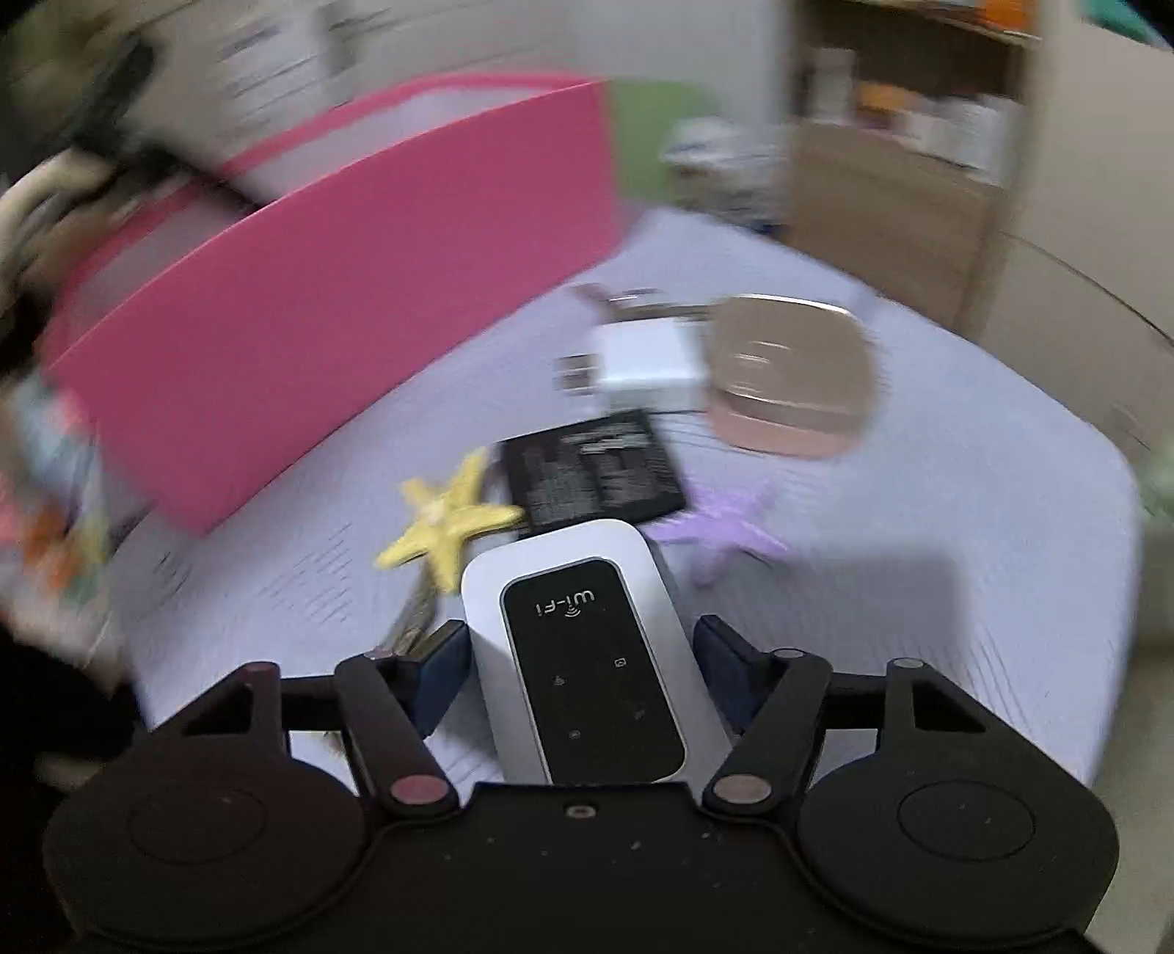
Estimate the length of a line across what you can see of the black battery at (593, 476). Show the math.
True size ≈ 5.9 cm
Edges: (509, 497), (671, 458)
Apparent size = √((671 − 509)² + (497 − 458)²) = 167 px
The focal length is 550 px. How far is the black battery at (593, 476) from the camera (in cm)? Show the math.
Distance from the camera = focal length × true size ÷ apparent size = 550 × 5.9 ÷ 167 = 19.4 cm
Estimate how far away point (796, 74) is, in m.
0.775
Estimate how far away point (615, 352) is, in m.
0.212
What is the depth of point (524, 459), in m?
0.201
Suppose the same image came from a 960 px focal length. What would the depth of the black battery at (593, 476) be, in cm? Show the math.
Distance from the camera = focal length × true size ÷ apparent size = 960 × 5.9 ÷ 167 = 33.9 cm
